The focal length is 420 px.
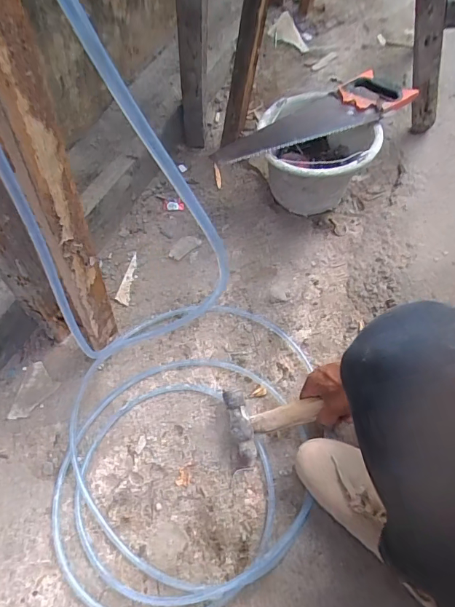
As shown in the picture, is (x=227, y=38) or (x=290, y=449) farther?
(x=227, y=38)

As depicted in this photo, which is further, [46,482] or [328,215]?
[328,215]

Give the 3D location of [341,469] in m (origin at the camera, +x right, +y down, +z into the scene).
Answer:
(0.156, 0.227, 0.594)

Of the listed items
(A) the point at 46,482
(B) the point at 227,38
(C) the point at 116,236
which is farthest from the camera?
(B) the point at 227,38

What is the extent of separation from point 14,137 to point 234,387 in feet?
1.76

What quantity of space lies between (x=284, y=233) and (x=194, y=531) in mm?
616

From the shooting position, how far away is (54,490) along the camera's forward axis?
0.63 m

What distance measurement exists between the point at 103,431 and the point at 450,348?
1.884 ft

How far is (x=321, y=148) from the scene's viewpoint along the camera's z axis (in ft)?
3.15

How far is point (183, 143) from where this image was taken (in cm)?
104.3

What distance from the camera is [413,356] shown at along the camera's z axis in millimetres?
272

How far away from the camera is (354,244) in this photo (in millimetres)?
924

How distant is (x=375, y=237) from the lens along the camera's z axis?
91.7 cm

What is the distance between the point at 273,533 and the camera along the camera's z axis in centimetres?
62.1

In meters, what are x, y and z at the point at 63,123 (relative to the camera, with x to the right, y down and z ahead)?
(-0.327, -0.360, 0.811)

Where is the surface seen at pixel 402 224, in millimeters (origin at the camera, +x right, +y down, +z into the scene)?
(376, -171, 911)

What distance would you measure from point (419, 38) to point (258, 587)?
109.3cm

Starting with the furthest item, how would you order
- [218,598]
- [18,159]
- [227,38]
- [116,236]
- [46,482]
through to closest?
[227,38] > [116,236] > [46,482] > [218,598] > [18,159]

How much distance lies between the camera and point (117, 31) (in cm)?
89.2

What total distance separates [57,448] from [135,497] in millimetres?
154

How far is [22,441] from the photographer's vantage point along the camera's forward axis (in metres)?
0.68

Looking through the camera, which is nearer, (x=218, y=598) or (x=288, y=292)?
(x=218, y=598)

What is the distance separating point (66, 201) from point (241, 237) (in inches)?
20.75
